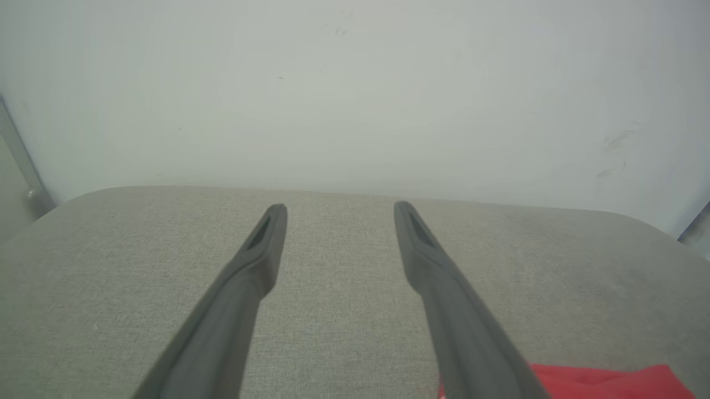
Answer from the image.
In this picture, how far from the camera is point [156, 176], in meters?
Its depth is about 0.616 meters.
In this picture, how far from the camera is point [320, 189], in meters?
Its depth is about 0.664 meters.
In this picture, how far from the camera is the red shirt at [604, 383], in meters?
Its depth is about 0.229 meters.
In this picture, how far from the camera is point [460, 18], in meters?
Its depth is about 0.510 meters.
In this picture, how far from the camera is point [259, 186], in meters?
Its depth is about 0.646 meters.
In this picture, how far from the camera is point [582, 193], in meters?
Its depth is about 0.744 meters.
